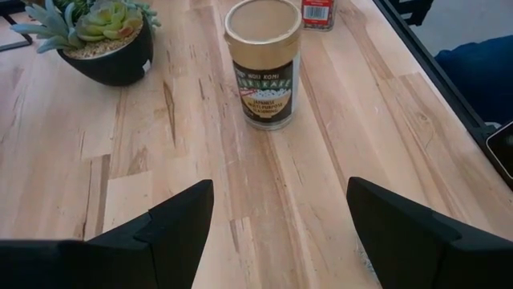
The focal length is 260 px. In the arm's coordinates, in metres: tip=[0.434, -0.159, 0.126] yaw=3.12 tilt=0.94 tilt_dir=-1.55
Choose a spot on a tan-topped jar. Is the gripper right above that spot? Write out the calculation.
Tan-topped jar: at (263, 65)
Where the gripper would land: (281, 255)
Error right in the image: about -0.009 m
Error up in the image: about 0.116 m
Image right, in the arm's axes = (cos(yaw), sin(yaw)) = (cos(3.12), sin(3.12)) = (-1.000, 0.022)
Image up, in the arm's axes = (-sin(yaw), cos(yaw)) = (-0.022, -1.000)
Move = error right * image right + error up * image up = -0.009 * (-1.000, 0.022) + 0.116 * (-0.022, -1.000) = (0.006, -0.116) m
New position = tip + move = (0.434, -0.159) + (0.006, -0.116) = (0.440, -0.275) m
Length of the move = sqrt(0.006^2 + (-0.116)^2) = 0.116 m
Lined up (within 0.02 m)? 0.116 >= 0.02, so no
